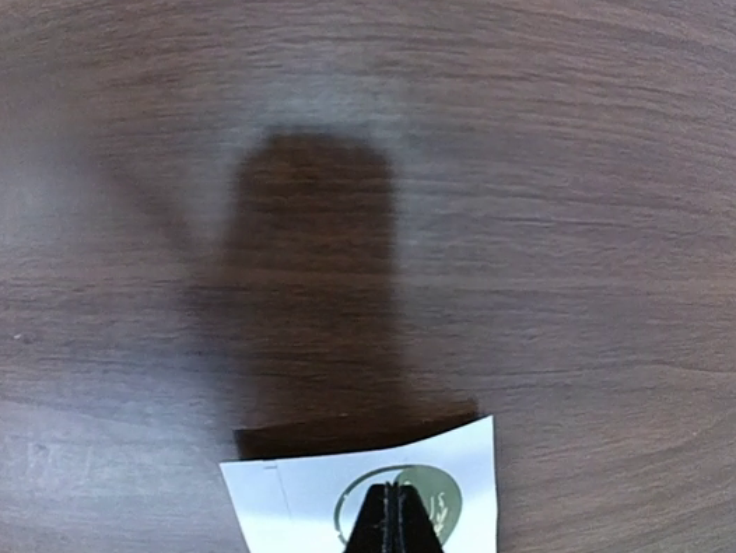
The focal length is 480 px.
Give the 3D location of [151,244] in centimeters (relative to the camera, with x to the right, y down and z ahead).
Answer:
(-5.0, -0.7, 10.3)

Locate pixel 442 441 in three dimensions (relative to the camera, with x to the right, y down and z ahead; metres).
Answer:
(0.019, 0.042, 0.115)

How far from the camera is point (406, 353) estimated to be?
113mm

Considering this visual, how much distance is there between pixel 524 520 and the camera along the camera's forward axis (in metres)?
0.124

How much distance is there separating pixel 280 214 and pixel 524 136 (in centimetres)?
6.2

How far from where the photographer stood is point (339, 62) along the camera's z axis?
102mm

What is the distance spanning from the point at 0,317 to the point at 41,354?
1.6 cm

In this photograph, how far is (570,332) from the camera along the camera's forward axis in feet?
0.385

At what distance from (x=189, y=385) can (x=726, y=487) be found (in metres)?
0.196

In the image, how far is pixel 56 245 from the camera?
0.100 m

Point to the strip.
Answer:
(280, 508)

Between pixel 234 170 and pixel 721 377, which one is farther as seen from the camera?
pixel 721 377

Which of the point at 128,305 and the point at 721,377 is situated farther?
the point at 721,377

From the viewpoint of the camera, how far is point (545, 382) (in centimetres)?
11.9

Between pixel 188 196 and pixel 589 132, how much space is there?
101 mm

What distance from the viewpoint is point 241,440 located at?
112 mm

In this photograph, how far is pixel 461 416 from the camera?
11.7 cm

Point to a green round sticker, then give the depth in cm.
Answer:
(437, 497), 11.6 cm
